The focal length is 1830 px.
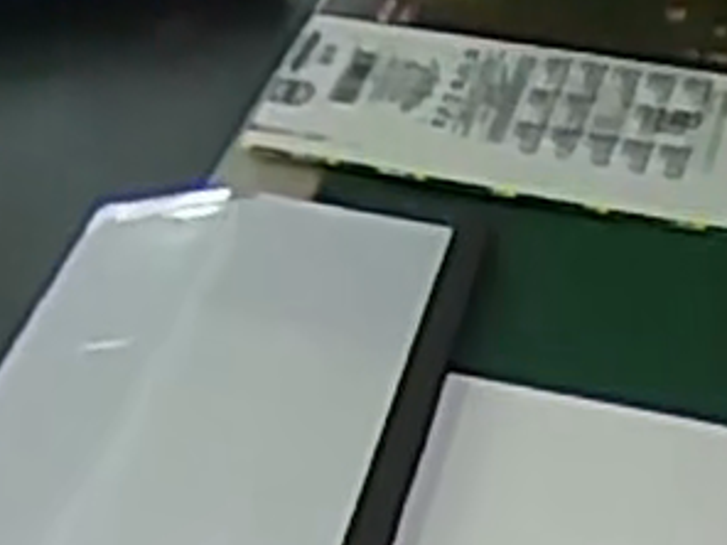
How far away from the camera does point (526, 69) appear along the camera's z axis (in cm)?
68.8

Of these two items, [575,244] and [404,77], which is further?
[404,77]

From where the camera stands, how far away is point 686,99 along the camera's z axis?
672 mm

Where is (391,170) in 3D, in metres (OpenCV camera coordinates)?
(0.010, -0.036, 0.653)

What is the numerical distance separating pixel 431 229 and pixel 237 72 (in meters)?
0.156

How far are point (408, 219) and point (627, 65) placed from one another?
0.115 m

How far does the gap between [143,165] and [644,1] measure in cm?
21.6

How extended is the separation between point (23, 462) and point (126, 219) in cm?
11.8

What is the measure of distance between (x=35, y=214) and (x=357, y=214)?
18.7cm

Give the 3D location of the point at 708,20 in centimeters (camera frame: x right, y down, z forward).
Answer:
(13.3, -9.7, 70.4)

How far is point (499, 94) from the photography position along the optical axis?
683 millimetres

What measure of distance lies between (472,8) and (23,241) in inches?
8.25

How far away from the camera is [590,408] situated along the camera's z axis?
0.555 m

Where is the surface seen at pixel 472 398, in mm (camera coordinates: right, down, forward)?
(34, 39, 570)

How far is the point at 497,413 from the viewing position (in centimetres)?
56.8

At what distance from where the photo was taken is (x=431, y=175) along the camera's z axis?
648 millimetres

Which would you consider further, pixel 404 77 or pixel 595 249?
pixel 404 77

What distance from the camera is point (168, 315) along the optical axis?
23.48 inches

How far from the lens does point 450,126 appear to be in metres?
0.671

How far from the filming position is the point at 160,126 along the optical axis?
757 millimetres
